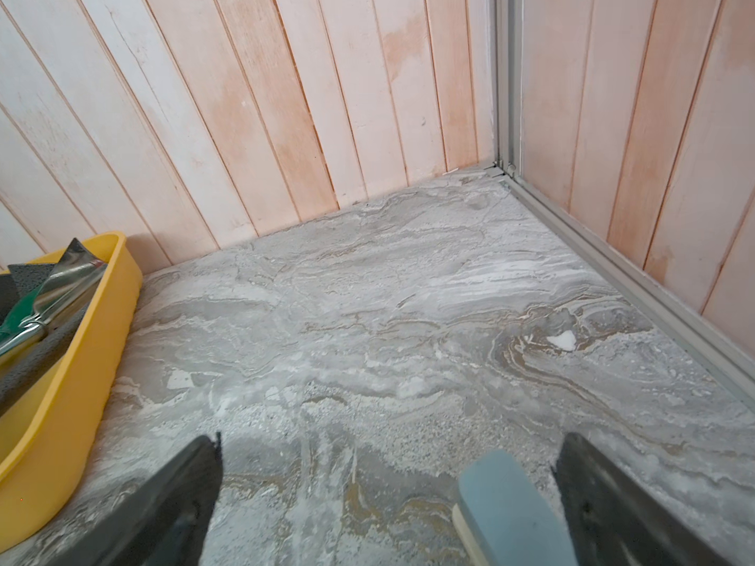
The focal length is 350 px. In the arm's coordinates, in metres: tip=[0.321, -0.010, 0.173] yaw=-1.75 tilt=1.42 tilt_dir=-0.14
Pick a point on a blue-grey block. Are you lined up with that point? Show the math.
Blue-grey block: at (502, 501)
Where the gripper would land if lowered vertically: below the image
Gap right in the image ~ 0.028 m
Gap up in the image ~ 0.029 m
Image right, in the arm's axes = (cos(yaw), sin(yaw)) = (cos(-1.75), sin(-1.75)) = (-0.178, -0.984)
Image up, in the arm's axes = (-sin(yaw), cos(yaw)) = (0.984, -0.178)
Move = gap right * image right + gap up * image up = 0.028 * (-0.178, -0.984) + 0.029 * (0.984, -0.178) = (0.024, -0.033) m
Goal = tip + move = (0.321, -0.010) + (0.024, -0.033) = (0.345, -0.043) m
Distance to move = sqrt(0.024**2 + (-0.033)**2) = 0.041 m
Lined up (within 0.02 m)? 0.041 >= 0.02, so no
